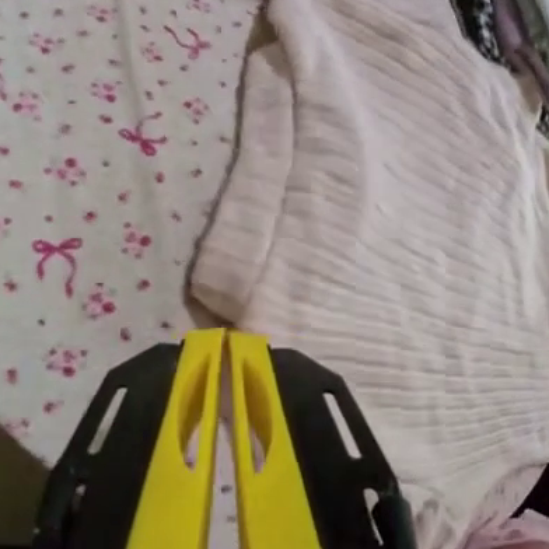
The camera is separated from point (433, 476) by 12.9 inches.
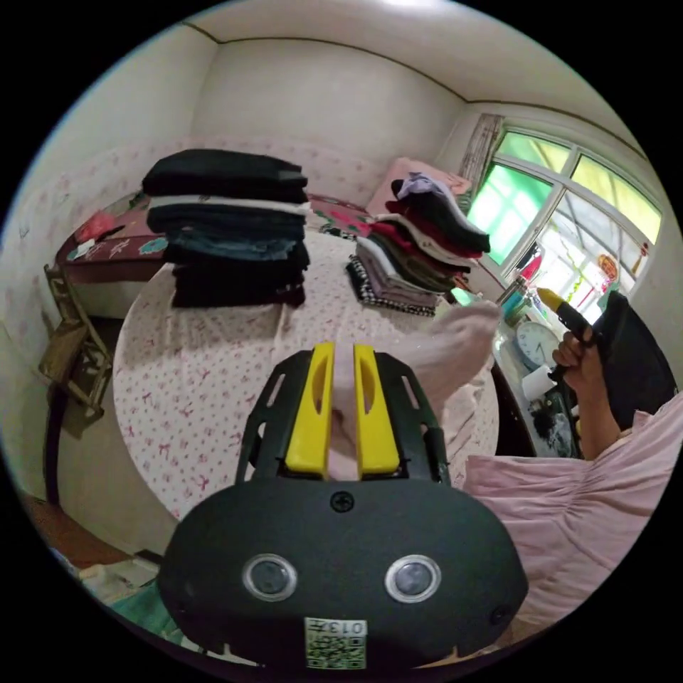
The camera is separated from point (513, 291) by 43.5 inches.
